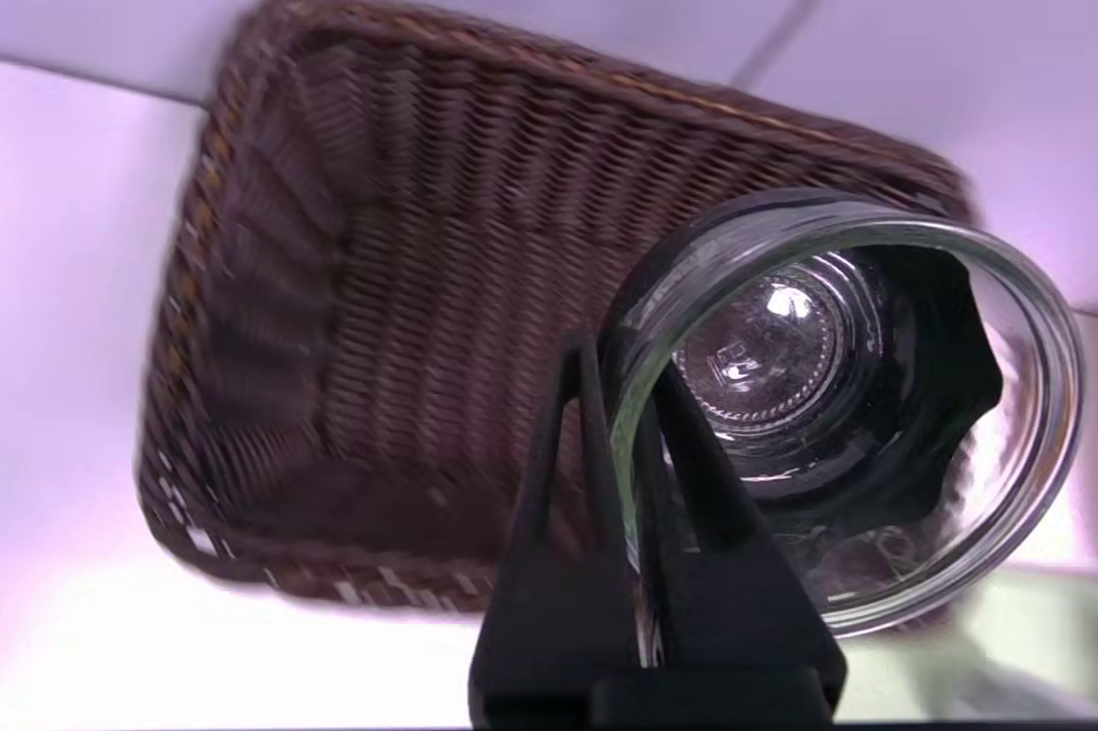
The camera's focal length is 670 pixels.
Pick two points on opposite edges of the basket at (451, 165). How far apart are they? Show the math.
Actual span ≈ 20.1 cm
Edge pixels: (464, 610), (617, 61)
Span in the image = √((617 − 464)² + (610 − 61)²) = 570 px
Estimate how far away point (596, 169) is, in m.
0.289
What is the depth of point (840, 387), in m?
0.139
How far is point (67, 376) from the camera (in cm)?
28.1
